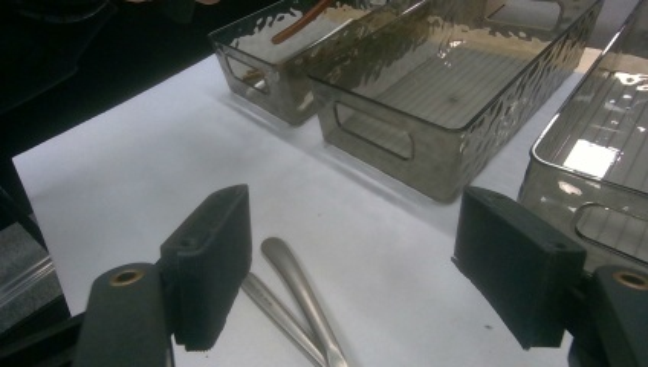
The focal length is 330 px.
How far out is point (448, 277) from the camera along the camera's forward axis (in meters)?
0.226

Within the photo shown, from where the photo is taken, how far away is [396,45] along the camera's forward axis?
366 mm

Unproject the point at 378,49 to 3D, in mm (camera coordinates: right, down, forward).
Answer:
(58, -142, 348)

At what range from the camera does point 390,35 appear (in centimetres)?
35.3

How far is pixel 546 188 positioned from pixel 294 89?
0.244 metres

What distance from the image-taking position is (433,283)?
0.741 ft

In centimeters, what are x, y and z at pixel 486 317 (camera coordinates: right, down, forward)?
(10.2, 8.2, 20.5)

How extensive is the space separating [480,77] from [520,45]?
0.232ft

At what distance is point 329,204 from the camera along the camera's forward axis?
0.290 meters

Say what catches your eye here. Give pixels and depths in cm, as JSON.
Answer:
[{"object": "metal handles", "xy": [304, 292], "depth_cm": 23.4}]

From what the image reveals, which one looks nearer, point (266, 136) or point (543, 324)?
point (543, 324)

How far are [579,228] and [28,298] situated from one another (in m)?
1.578

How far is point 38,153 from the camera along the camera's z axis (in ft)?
1.441

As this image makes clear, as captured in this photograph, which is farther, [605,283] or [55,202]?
[55,202]

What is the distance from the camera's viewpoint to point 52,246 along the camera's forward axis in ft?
1.038

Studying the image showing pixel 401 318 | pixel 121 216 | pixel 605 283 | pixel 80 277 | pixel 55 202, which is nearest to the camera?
pixel 605 283

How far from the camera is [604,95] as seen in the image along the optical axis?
31.8 centimetres

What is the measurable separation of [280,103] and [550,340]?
32.8cm
